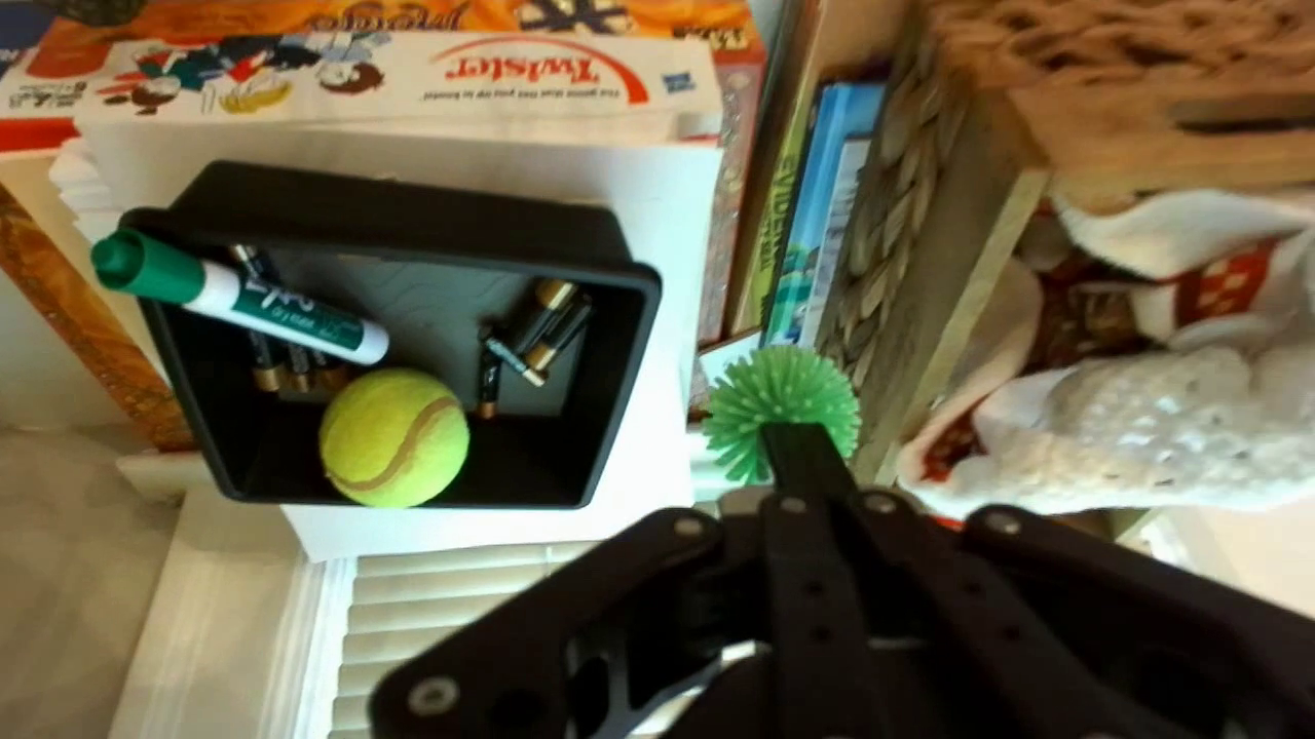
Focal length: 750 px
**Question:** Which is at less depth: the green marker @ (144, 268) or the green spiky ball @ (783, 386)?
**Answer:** The closer one is the green spiky ball.

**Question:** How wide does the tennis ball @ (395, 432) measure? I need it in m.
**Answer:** 0.061 m

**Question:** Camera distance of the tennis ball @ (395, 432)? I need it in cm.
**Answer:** 31.3 cm or so.

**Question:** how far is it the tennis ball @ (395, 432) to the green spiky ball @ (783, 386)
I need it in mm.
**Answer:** The distance is about 197 mm.

